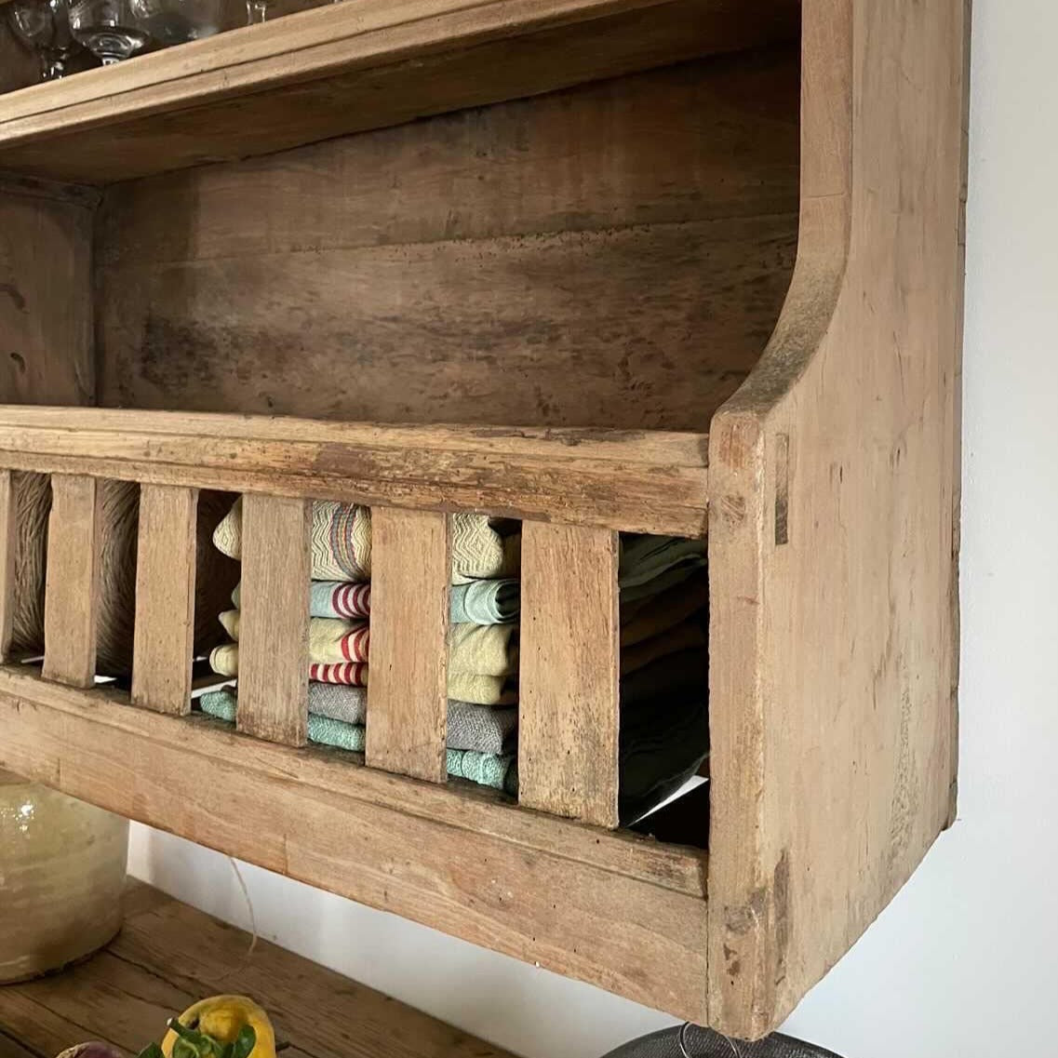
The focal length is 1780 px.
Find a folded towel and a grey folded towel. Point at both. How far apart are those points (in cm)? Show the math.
Folded towel: at (356, 740), depth: about 124.7 cm
Grey folded towel: at (460, 724), depth: about 120.0 cm
Gap across the image: about 7.6 cm
Depth gap = 124.7 - 120.0 = 4.7 cm
Total distance = sqrt(gap across the image^2 + depth gap^2) = sqrt(7.6^2 + 4.7^2) = 8.9 cm
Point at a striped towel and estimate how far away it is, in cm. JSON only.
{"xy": [356, 542], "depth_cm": 123.7}
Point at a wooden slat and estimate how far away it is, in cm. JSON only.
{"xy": [569, 672], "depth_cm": 110.9}
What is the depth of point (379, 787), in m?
1.20
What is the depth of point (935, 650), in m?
1.32
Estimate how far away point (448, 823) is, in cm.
117.4
